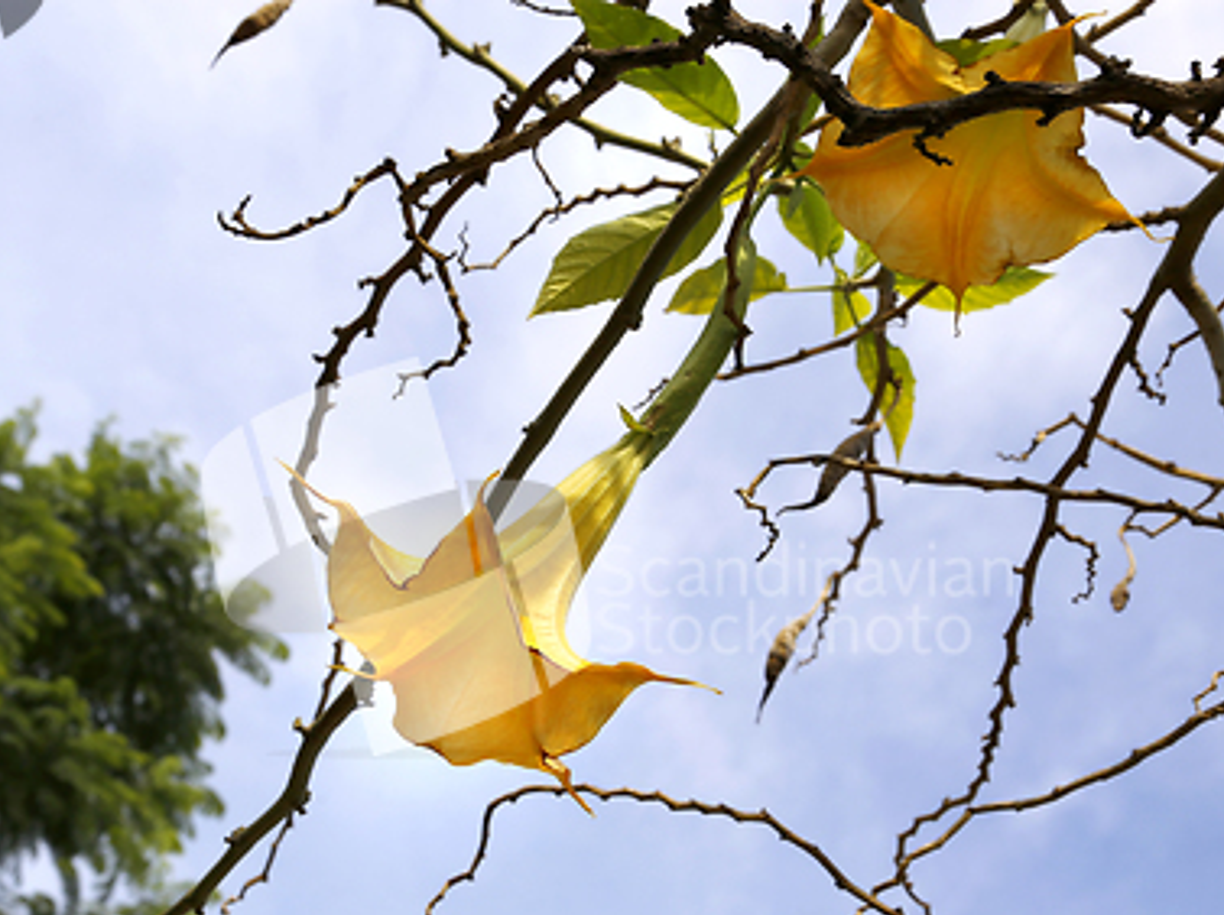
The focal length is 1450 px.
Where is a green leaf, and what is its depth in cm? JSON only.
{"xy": [615, 257], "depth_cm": 82.9}
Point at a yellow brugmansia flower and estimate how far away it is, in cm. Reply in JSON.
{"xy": [491, 624], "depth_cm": 58.7}
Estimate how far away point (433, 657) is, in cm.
58.0
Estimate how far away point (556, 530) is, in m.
0.67
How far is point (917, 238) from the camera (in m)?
0.65
